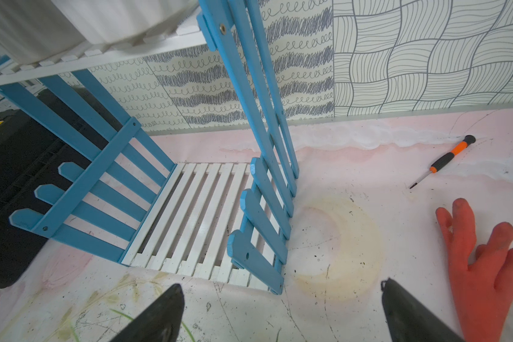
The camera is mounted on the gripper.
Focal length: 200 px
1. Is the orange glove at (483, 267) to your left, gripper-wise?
no
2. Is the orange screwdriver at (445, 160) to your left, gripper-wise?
no
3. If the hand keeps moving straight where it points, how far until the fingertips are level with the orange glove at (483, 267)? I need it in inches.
4.0 in forward.
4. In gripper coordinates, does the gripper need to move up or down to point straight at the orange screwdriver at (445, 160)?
Down.
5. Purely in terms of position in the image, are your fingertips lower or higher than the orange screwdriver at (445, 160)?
Lower.
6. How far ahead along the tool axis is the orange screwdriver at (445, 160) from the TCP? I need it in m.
Roughly 0.249 m.
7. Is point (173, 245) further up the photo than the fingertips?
Yes.
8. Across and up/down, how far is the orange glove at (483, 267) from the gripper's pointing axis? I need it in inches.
8.9 in right, 3.8 in down.
